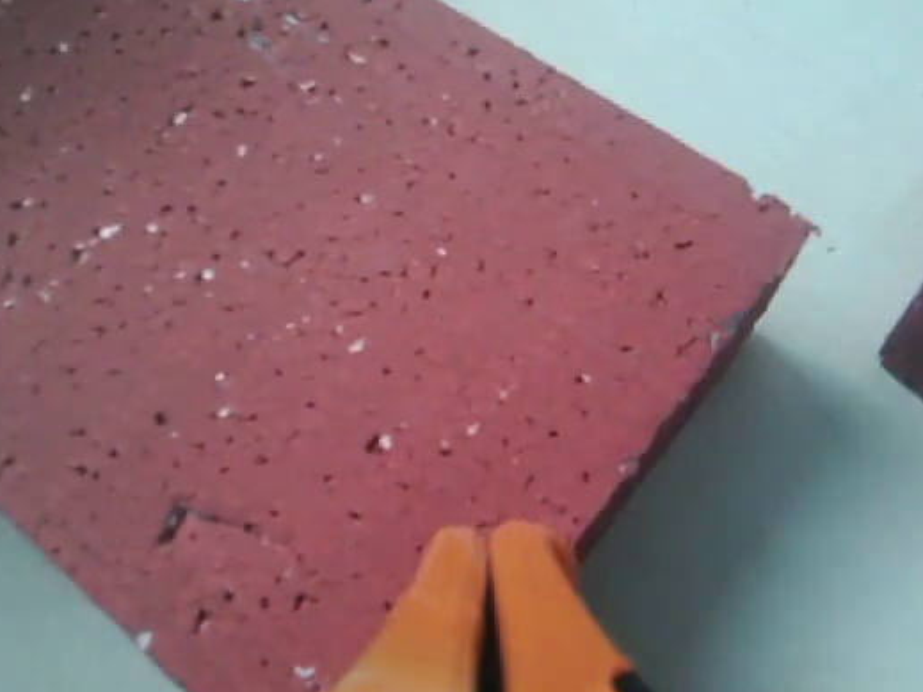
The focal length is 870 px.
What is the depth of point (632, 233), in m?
0.130
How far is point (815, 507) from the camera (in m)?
0.161
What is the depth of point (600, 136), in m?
0.137
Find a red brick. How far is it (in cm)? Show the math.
Location: (482, 285)
Endpoints: (81, 585), (438, 4)
Size in pixels = sqrt((438 - 81)^2 + (585 - 4)^2) = 682 px
Physical size: about 10.6 cm
Depth = focal length * physical size / size in pixels = 870 * 10.6 / 682 = 13.5 cm
